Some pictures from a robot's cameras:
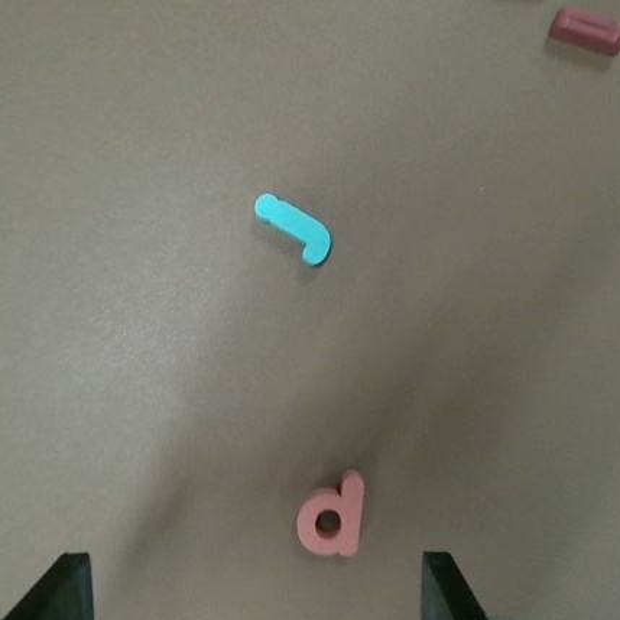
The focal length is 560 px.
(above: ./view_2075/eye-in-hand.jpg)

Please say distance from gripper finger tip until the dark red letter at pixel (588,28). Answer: 9.2 inches
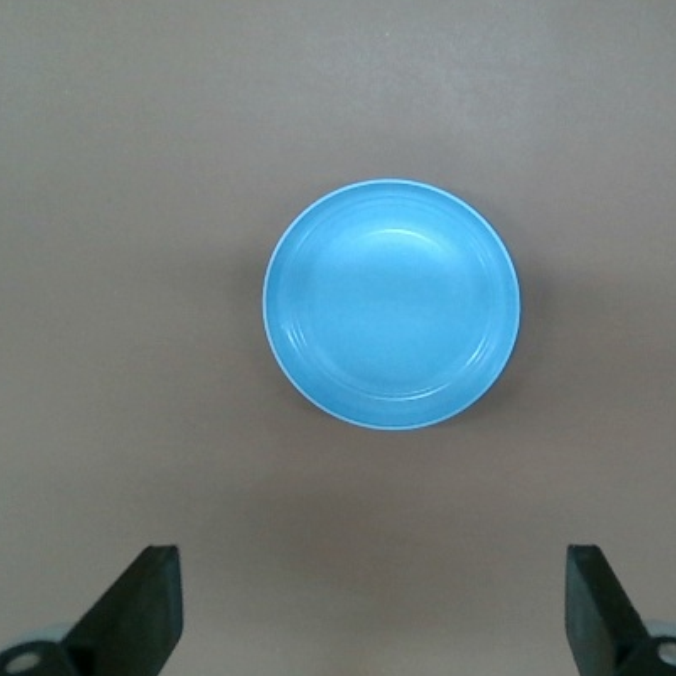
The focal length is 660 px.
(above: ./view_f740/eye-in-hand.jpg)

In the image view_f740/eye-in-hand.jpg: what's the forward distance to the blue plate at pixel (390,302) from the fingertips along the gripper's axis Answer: 14.2 inches
